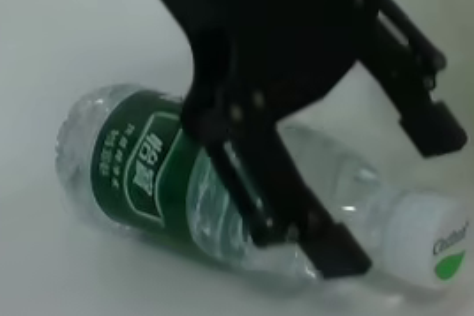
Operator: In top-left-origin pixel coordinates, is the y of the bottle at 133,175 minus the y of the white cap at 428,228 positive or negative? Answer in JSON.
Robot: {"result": "negative"}
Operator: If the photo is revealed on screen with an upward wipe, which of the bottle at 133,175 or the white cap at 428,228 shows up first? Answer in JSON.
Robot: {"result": "the white cap"}
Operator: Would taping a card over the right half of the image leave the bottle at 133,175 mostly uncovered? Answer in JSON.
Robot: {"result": "yes"}
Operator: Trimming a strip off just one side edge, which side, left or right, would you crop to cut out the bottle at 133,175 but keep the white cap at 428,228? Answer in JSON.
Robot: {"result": "left"}
